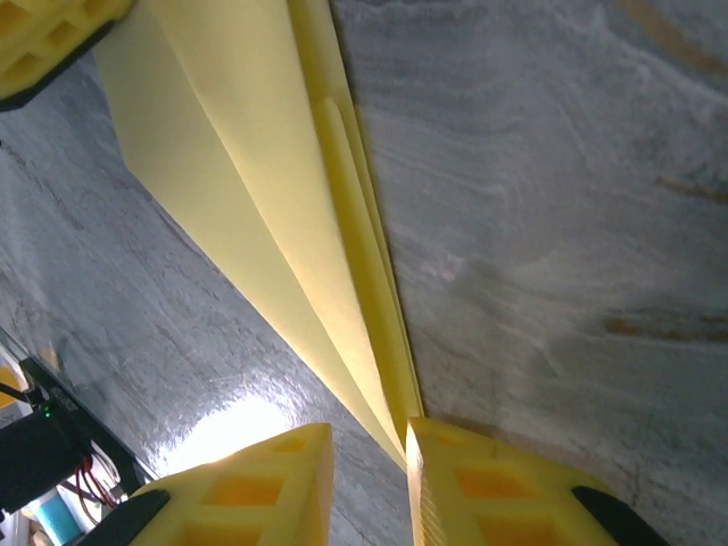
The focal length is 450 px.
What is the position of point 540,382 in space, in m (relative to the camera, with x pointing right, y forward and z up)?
(0.031, 0.079, -0.019)

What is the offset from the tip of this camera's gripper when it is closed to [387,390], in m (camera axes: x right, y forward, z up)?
(0.004, 0.008, 0.009)

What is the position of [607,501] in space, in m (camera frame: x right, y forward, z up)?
(0.033, 0.060, -0.031)

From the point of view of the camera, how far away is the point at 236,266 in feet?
0.416

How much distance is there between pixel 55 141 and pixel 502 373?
0.196m

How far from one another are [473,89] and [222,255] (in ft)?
0.289

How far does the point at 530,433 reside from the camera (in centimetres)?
8.4

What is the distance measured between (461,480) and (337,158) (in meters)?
0.062

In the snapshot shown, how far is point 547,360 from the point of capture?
76 mm

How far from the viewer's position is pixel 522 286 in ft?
0.243

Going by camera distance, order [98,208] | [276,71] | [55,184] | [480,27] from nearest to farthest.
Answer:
[480,27]
[276,71]
[98,208]
[55,184]

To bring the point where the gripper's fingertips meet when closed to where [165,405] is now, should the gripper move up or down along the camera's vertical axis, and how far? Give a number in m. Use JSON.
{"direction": "down", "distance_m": 0.029}

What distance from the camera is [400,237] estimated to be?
87mm

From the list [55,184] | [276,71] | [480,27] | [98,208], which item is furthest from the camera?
[55,184]

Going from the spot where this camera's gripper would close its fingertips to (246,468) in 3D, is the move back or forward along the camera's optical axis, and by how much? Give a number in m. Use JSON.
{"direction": "back", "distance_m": 0.022}

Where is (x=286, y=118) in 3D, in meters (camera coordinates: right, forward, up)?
(-0.016, 0.090, 0.032)

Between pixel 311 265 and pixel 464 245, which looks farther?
pixel 311 265

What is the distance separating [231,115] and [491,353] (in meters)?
0.077

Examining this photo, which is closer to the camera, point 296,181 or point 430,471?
point 430,471

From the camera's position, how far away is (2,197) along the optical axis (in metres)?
0.266

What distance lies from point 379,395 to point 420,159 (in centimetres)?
5.5

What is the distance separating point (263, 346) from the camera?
13.5cm

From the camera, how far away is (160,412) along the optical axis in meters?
0.225

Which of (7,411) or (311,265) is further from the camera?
(7,411)

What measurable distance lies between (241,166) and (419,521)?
0.085 meters

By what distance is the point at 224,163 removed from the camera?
111 millimetres

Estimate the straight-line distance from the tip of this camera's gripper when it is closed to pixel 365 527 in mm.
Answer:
61
